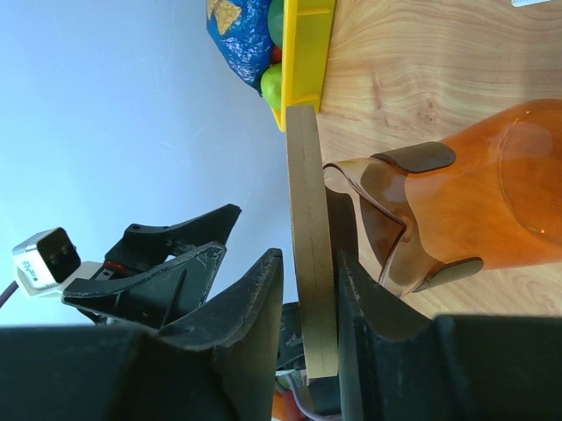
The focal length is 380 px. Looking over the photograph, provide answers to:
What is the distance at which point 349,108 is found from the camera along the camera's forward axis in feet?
1.484

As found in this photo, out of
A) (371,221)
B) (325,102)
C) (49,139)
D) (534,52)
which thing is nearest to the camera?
(371,221)

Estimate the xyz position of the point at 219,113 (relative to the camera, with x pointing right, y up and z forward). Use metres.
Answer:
(-0.112, 0.178, 0.700)

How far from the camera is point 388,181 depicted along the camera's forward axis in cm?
15.9

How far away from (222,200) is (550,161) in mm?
626

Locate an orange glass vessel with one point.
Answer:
[511, 193]

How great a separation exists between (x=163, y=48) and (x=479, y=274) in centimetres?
60.0

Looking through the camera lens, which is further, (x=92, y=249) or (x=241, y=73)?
(x=92, y=249)

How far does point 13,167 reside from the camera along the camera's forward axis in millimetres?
657

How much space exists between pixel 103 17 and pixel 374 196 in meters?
0.633

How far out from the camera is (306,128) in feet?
0.452

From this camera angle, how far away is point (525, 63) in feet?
0.654

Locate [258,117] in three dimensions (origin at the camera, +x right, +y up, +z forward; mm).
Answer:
(-41, 177, 718)

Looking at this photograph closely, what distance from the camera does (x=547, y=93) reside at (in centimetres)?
19.0

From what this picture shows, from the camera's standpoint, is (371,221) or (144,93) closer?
(371,221)

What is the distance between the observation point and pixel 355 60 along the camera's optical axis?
404 millimetres

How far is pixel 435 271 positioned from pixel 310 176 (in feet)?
0.251

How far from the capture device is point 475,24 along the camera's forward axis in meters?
0.227
